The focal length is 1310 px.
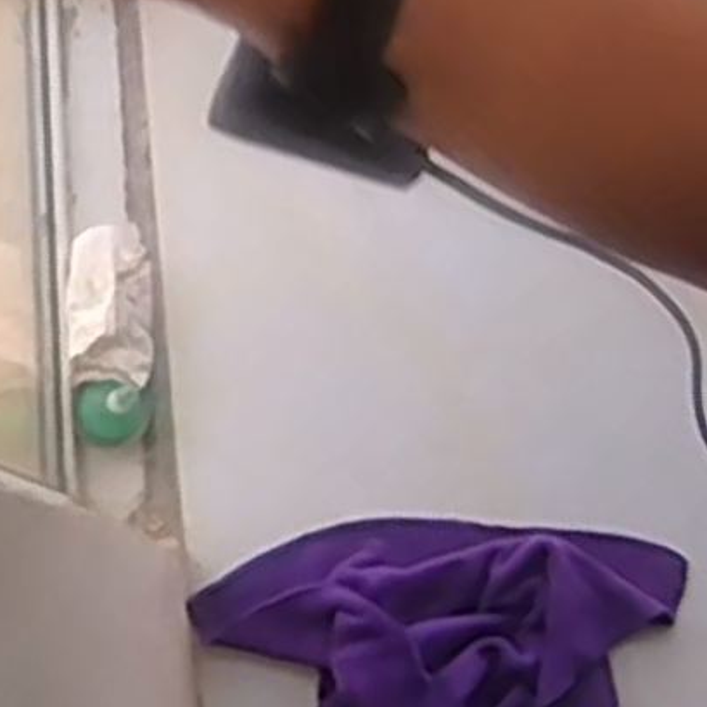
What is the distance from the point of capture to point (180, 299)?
851 millimetres

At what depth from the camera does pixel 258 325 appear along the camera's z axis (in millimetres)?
831

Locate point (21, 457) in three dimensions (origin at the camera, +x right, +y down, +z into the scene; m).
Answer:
(-0.201, 0.062, 0.815)

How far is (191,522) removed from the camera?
0.829 meters

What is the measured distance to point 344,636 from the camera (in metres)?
0.773

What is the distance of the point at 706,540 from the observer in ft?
2.647

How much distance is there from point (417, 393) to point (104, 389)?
19.6cm

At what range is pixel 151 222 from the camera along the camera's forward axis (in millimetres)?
871

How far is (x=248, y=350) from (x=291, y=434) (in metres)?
0.060

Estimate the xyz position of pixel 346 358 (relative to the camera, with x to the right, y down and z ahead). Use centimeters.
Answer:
(-0.4, 0.3, 83.6)

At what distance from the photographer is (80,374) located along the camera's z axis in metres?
0.839

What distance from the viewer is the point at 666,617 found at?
80.1 cm

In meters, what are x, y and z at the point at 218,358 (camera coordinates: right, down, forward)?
(-0.084, 0.002, 0.833)

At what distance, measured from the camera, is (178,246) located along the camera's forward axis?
2.792 feet
